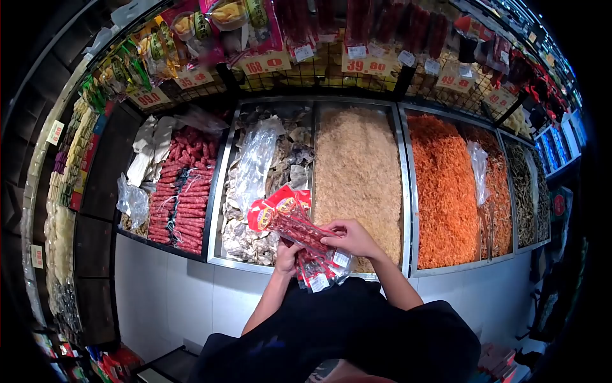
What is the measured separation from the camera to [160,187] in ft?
2.72

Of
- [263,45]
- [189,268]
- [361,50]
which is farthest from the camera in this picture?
[189,268]

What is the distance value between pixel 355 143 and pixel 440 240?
536 mm

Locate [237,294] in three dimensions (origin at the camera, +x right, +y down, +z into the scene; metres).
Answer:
(-0.525, 0.933, 1.580)

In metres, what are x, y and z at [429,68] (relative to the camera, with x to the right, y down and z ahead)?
(0.414, -0.382, 0.403)

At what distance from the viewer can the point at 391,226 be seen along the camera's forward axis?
0.69 m

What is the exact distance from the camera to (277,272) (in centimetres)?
48.1

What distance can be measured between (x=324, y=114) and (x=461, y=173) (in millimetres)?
698

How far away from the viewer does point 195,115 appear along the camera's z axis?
2.929 feet

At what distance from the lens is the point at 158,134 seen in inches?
37.36

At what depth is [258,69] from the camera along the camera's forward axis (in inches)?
28.70

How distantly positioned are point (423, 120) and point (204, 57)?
37.66 inches

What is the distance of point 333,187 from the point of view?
2.341ft

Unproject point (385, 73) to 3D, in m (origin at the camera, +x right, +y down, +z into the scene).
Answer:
(0.393, -0.515, 0.663)

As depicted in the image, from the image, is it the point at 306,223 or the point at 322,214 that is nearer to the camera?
the point at 306,223

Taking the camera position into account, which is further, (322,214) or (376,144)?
(322,214)

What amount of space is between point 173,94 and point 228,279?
1.57 metres

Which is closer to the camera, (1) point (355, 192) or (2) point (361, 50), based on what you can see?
(2) point (361, 50)

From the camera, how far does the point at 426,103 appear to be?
0.80m

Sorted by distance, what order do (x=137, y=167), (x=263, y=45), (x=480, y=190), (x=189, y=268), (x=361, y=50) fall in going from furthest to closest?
(x=189, y=268) → (x=137, y=167) → (x=480, y=190) → (x=361, y=50) → (x=263, y=45)

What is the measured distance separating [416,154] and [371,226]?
0.41 metres

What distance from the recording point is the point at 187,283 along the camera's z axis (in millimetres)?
1645

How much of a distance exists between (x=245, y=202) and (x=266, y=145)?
0.20 metres
